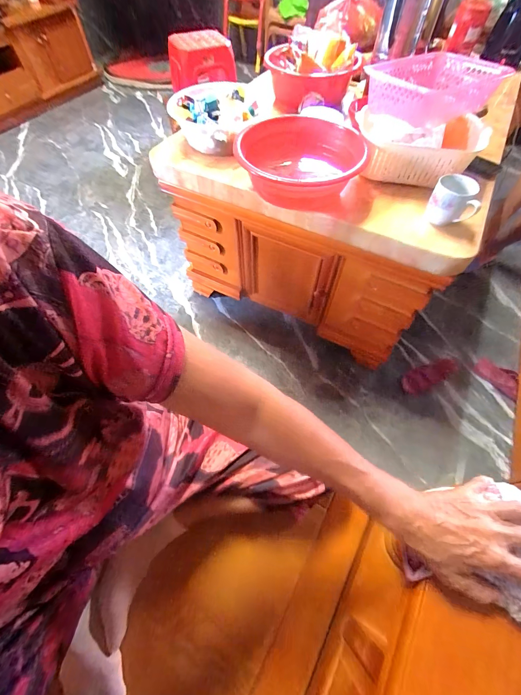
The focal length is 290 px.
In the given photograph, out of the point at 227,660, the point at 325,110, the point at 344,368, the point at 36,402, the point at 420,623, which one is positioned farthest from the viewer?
the point at 344,368

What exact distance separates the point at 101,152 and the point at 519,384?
276.7 cm

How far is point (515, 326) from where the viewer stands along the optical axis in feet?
4.11

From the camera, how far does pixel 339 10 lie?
1.40 meters

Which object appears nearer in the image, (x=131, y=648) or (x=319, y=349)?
(x=131, y=648)

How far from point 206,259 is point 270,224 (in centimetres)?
39.6

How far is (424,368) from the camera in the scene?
3.585 feet

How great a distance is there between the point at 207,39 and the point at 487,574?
2.58 metres

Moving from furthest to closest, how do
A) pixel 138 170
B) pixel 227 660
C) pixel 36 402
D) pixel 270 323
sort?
pixel 138 170 > pixel 270 323 > pixel 227 660 > pixel 36 402

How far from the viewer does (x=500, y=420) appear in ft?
3.42

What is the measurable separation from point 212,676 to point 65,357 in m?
0.55

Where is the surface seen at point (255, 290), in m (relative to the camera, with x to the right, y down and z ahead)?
(-0.022, -0.226, 1.150)

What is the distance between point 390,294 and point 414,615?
0.71 meters

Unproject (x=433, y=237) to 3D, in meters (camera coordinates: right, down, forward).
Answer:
(0.414, -0.263, 0.695)

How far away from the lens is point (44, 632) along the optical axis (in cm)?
27.8

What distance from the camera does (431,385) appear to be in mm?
1057

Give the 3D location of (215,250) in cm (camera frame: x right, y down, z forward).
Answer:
(-16.6, -35.5, 105.9)

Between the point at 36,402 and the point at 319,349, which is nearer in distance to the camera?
the point at 36,402

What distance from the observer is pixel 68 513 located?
0.869ft

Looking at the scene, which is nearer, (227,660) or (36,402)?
(36,402)

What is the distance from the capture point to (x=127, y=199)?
1772 millimetres

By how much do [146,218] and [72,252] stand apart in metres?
1.78

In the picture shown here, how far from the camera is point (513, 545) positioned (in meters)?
0.28
